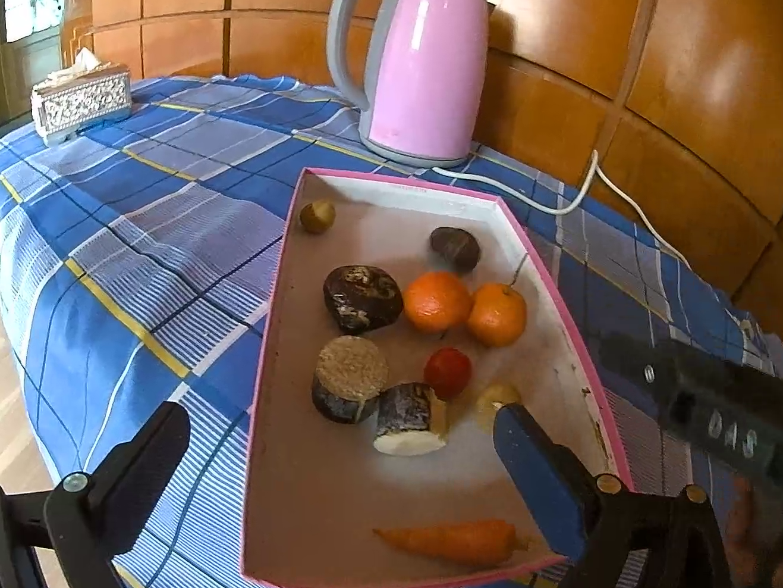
Between the small dark round fruit at pixel 455,248 and the red tomato at pixel 448,370, the more distant from the lens is the small dark round fruit.
Between the small yellowish fruit at pixel 317,215 and the carrot at pixel 454,541, the more distant from the lens is the small yellowish fruit.
Between the silver tissue box at pixel 81,101 and the pink-rimmed tray at pixel 285,251, the more distant from the lens is the silver tissue box.
Between the dark lumpy fruit at pixel 362,296 and the pink kettle at pixel 418,72, the more distant from the lens is the pink kettle.
To fit around the dark lumpy fruit at pixel 362,296, the fingers should spread 4.4 centimetres.
